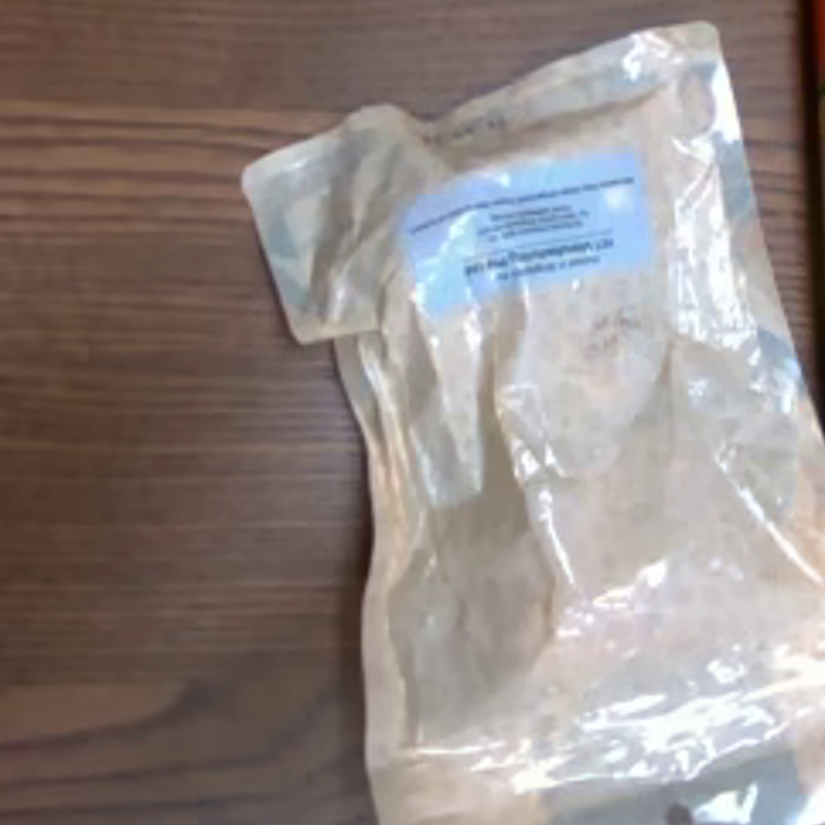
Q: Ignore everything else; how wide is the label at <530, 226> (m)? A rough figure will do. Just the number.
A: 0.03
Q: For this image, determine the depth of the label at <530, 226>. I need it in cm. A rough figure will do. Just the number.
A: 31
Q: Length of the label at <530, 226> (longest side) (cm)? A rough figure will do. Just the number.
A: 7
